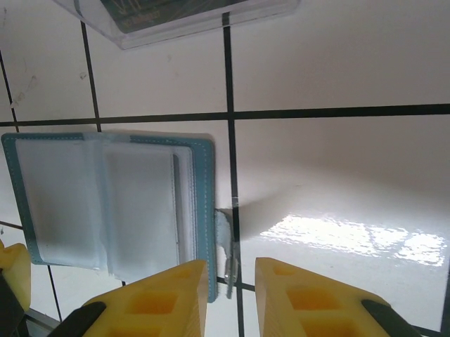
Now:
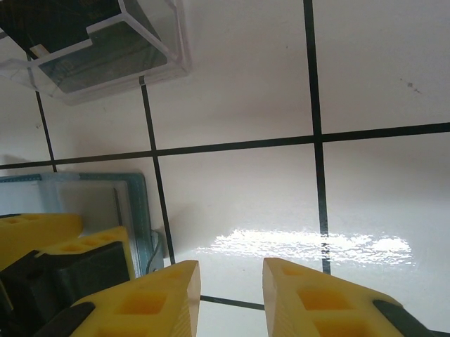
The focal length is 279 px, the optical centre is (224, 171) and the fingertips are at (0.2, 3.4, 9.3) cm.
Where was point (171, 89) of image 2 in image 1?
[266, 32]
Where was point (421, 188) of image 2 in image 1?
out of view
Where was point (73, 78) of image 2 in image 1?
[139, 12]
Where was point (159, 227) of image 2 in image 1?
[226, 206]
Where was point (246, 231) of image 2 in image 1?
[343, 221]
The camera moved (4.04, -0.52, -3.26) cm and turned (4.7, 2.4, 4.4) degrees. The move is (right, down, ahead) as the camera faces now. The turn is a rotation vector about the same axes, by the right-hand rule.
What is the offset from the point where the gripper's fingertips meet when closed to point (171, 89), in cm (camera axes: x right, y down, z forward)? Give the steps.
Match in image 1: (266, 32)
Lens distortion: small
Corrected for the turn = (266, 32) rotated by (-4.7, -2.4, -4.4) degrees = (243, 58)
Parallax in x = 243 − 171 = 72 px
Pixels from centre = 243 − 224 = 19 px
Depth = (focal length × move right − pixels from centre × move ahead) ÷ parallax = (279 × 4.04 − 19 × (-3.26)) ÷ 72 = (1127.16 − (-61.94)) ÷ 72 = 1189.1 ÷ 72 = 16.5 cm
Right of the camera = (x − centre x) × depth ÷ focal length = (171 − 224) × 16.5 ÷ 279 = -3.1 cm
Down from the camera = (y − centre y) × depth ÷ focal length = (89 − 171) × 16.5 ÷ 279 = -4.8 cm
From the fingertips = (right, down, depth) − fingertips = (-3.1, -4.8, 16.5) − (0.2, 3.4, 9.3) = (-3.3, -8.2, 7.2) cm
Between the fingers? no
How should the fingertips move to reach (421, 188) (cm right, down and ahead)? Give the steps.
Match in image 1: out of view, so can't triangulate
Depth ≈ 12.4 cm
Right of the camera ≈ 8.9 cm
Down from the camera ≈ 0.8 cm
From the fingertips = (right, down, depth) − fingertips = (8.9, 0.8, 12.4) − (0.2, 3.4, 9.3) = (8.7, -2.6, 3.1) cm
Between the fingers? no
